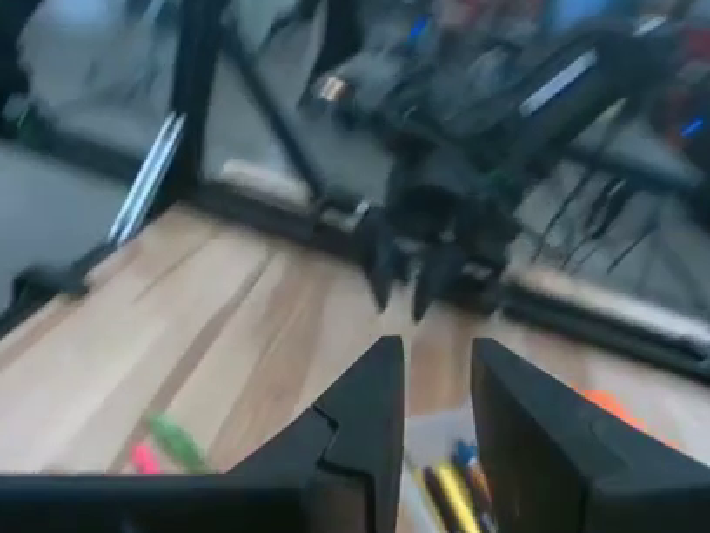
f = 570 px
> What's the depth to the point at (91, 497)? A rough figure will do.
~36 millimeters
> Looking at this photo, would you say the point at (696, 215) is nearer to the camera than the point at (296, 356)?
nope
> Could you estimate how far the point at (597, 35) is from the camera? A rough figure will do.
~576 millimeters
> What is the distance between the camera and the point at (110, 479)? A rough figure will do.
~37 millimeters
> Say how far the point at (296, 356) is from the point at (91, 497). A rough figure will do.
~499 millimeters
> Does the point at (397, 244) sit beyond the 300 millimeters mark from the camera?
yep
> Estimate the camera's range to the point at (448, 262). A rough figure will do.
~512 millimeters
